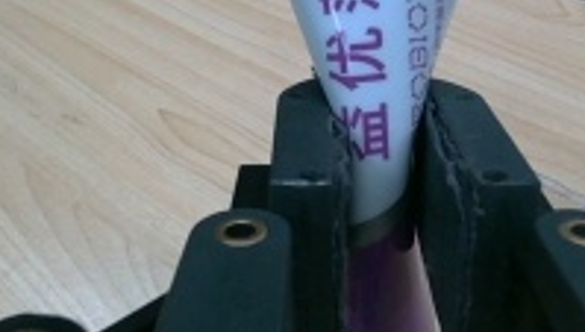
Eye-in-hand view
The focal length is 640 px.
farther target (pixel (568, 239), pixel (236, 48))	pixel (236, 48)
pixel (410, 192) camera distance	9 cm
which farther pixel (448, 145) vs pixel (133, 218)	pixel (133, 218)
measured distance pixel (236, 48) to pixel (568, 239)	25 cm
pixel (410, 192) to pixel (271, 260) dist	3 cm
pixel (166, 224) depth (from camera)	25 cm
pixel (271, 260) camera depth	7 cm
